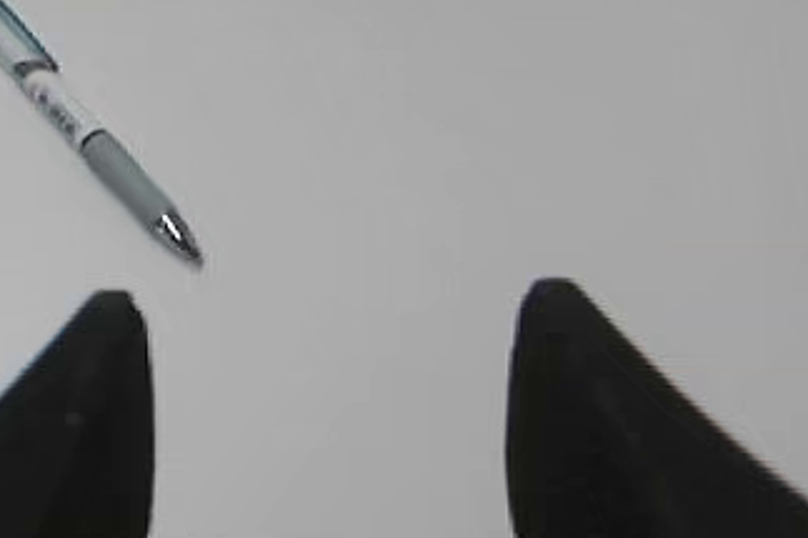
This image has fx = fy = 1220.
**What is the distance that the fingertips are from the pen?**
The Euclidean distance from the gripper fingertips to the pen is 288 mm.

